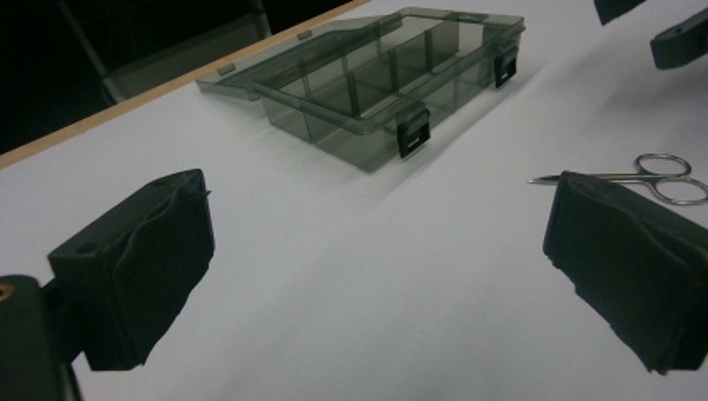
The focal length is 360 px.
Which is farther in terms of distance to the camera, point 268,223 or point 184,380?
point 268,223

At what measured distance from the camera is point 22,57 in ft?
4.155

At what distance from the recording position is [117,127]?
1.212 feet

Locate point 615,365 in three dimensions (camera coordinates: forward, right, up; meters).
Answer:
(0.135, 0.098, -0.062)

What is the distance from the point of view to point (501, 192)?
0.702 feet

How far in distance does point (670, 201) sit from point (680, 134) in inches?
2.86

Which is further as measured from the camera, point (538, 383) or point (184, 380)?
point (184, 380)

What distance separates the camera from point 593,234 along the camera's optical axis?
0.244 feet

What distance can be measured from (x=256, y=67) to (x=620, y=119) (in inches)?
14.19

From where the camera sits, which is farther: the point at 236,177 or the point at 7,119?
the point at 7,119

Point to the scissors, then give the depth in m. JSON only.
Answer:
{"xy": [660, 176], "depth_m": 0.203}

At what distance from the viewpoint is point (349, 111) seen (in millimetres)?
292

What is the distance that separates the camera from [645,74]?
29.2 centimetres

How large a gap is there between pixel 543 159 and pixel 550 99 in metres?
0.083

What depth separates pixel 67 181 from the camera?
30.2 centimetres

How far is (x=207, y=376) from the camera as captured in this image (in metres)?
0.156

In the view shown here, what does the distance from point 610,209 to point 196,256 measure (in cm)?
8.7

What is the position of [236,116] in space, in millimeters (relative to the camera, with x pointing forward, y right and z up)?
(347, -113, 81)
